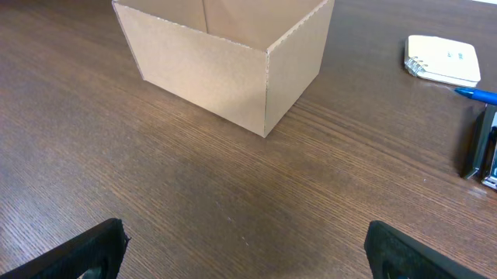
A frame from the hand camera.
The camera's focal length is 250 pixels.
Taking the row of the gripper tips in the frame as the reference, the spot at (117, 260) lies below it.
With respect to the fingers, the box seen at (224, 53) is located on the left.
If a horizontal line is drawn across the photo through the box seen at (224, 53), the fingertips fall below it.
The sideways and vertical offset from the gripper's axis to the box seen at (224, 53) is 0.019 m left and 0.048 m up.
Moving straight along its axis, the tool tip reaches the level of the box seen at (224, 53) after 0.152 m.
